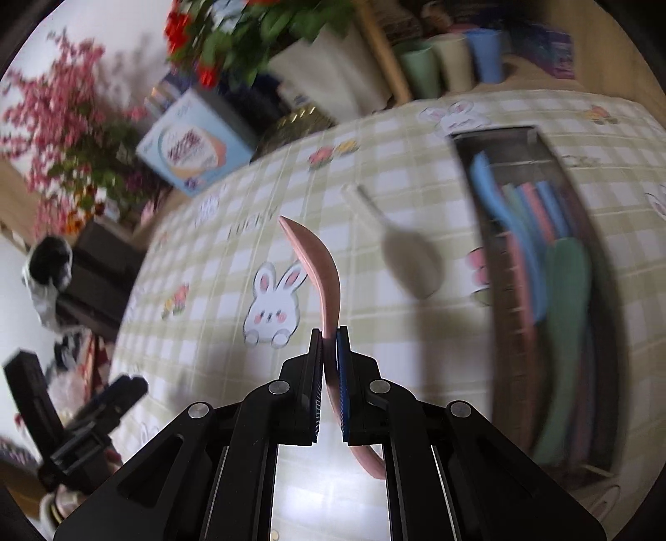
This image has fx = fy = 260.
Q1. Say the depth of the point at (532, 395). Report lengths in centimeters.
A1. Its depth is about 11.2 centimeters.

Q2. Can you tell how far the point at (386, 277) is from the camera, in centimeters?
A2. Roughly 20.6 centimeters from the viewpoint.

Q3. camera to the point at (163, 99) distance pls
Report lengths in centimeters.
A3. Roughly 45.9 centimeters.

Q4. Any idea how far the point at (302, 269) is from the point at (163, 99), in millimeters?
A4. They're about 657 millimeters apart.

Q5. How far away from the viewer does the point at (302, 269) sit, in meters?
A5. Roughly 0.255 meters.

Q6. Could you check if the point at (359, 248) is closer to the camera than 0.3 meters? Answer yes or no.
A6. Yes

